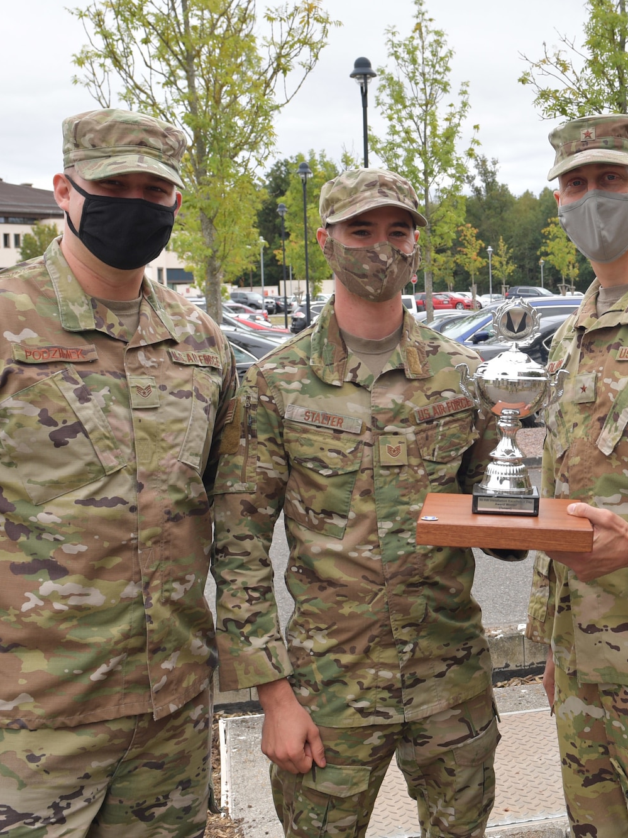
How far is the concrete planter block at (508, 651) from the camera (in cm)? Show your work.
Opposite edges: (506, 627), (506, 668)
Physical size ~ 22.1 cm
Apparent size = 668 - 627 = 41 px
Focal length ~ 930 px
Distance = focal length * physical size / apparent size = 930 * 22.1 / 41 = 501.3 cm
